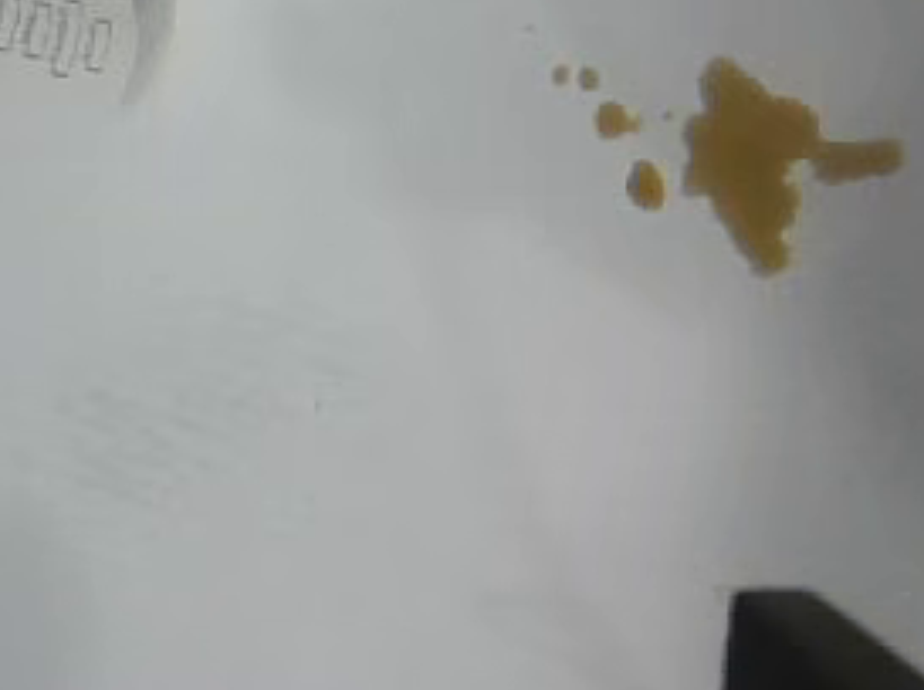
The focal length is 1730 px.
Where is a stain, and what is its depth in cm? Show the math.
Pixel: (753, 133)
Edge pixels: (740, 248), (808, 107)
Apparent span = sqrt((808 - 740)^2 + (248 - 107)^2) = 157 px
Actual span ≈ 2.7 cm
Depth = focal length * actual span / apparent span = 1730 * 2.7 / 157 = 29.8 cm
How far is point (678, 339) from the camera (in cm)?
32.3
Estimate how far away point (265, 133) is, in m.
0.39
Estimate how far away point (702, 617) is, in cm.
32.4
